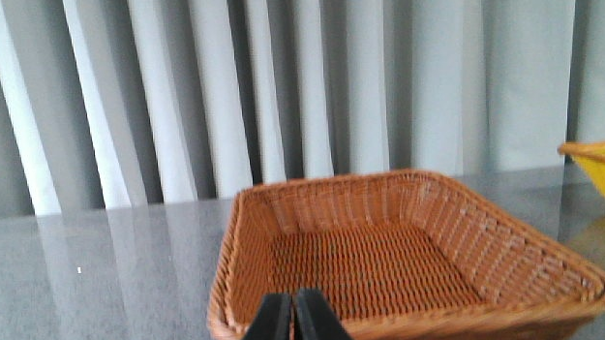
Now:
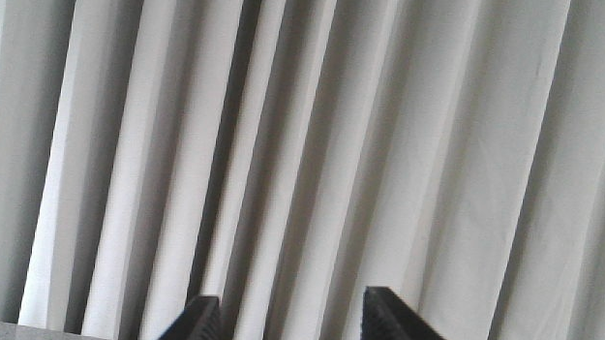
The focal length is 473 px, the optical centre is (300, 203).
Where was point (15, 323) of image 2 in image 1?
[103, 207]
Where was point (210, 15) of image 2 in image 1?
out of view
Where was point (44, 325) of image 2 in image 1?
[129, 204]
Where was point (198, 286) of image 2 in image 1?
[255, 131]
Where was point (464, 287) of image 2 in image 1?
[530, 45]
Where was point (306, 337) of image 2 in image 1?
[375, 149]
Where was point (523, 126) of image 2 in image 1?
out of view
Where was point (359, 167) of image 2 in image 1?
out of view
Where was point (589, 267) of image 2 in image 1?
out of view
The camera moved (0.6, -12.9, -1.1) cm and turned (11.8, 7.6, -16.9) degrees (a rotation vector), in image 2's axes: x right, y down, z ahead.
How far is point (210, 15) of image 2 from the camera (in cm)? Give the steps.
Match in image 1: out of view, so can't triangulate
Estimated depth ~ 71.9 cm
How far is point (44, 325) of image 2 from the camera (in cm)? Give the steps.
Match in image 1: (129, 204)
Lens distortion: small
Corrected for the turn = (129, 204) rotated by (-11.8, -7.6, 16.9) degrees = (45, 241)
Parallax in y = 241 - 325 = -84 px
Pixels from centre = 241 - 203 = 38 px
Depth = (focal length * move down - pixels from centre * move ahead) / parallax = (473 * (-12.9) - 38 * (-1.1)) / (-84) = (-6101.7 - (-41.8)) / (-84) = -6059.9 / (-84) = 72.1 cm
